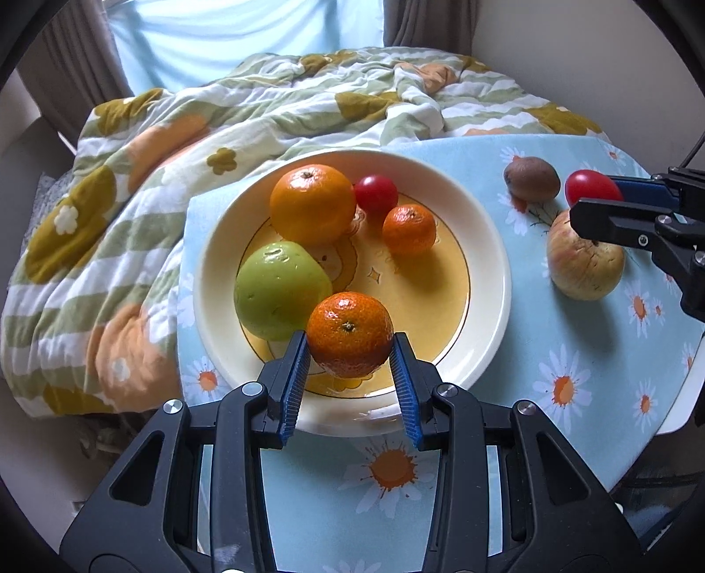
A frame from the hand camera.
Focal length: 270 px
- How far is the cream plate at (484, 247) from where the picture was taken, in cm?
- The cream plate at (484, 247) sits about 16.7cm away.
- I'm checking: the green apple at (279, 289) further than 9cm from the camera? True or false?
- true
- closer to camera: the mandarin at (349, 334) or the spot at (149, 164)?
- It looks like the mandarin at (349, 334) is nearer.
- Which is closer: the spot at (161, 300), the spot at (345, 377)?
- The spot at (345, 377) sits closer.
